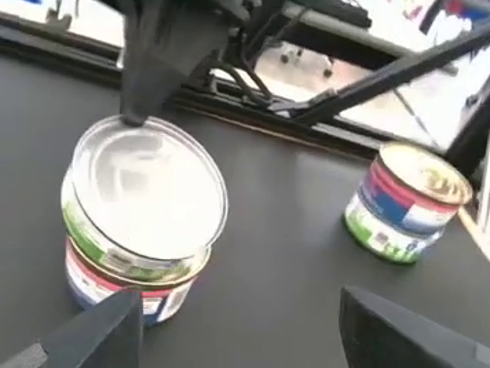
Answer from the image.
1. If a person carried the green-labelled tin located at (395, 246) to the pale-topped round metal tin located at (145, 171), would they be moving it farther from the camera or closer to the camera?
closer
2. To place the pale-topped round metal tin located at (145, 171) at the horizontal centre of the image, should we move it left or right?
right
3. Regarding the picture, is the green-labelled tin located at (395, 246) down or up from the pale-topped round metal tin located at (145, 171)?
down
